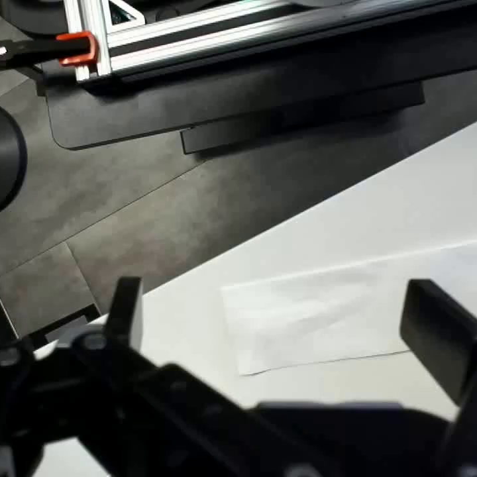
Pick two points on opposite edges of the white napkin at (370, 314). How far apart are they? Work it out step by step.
Real span ~ 8.2 cm
Opposite edges: (361, 262), (378, 354)
Span in pixels = sqrt((378 - 361)**2 + (354 - 262)**2) = 94 px
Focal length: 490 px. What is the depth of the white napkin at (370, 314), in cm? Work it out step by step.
Distance from the camera = focal length * real span / span in pixels = 490 * 8.2 / 94 = 42.7 cm
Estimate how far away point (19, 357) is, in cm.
10.9
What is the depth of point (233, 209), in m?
1.35
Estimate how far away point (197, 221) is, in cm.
137.8
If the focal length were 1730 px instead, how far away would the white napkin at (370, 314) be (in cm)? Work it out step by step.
Distance from the camera = focal length * real span / span in pixels = 1730 * 8.2 / 94 = 150.9 cm
